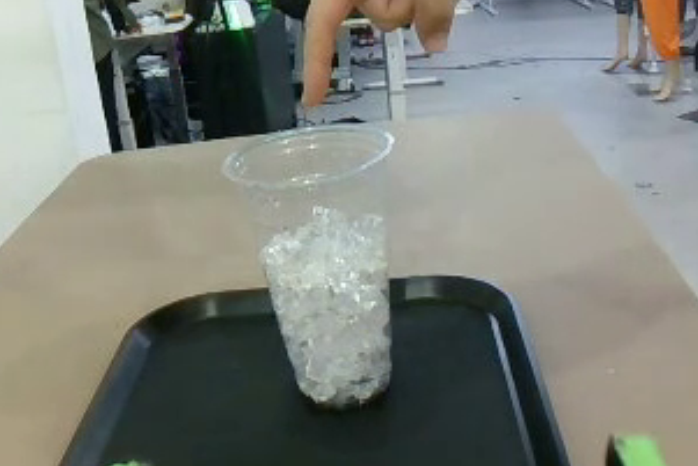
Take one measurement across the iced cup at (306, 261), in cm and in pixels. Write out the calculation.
Actual size ≈ 15.1 cm
Edge pixels: (305, 392), (308, 130)
Size in the image = √((308 - 305)² + (392 - 130)²) = 262 px
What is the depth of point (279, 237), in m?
0.428
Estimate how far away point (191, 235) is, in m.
0.750
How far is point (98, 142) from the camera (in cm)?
204.5
